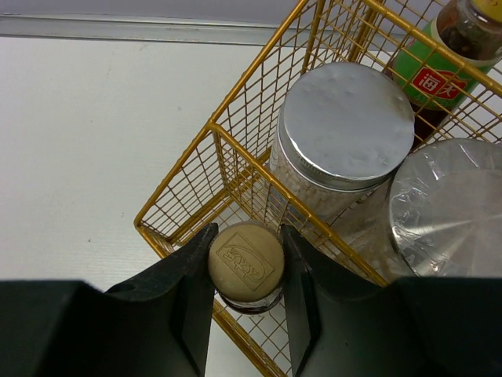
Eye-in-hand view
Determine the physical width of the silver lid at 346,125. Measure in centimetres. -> Maybe 5.5 centimetres.
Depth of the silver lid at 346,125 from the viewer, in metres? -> Somewhere near 0.128 metres.
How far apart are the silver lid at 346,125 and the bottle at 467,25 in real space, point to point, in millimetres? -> That's roughly 59 millimetres.
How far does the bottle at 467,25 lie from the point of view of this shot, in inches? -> 4.7 inches from the camera.
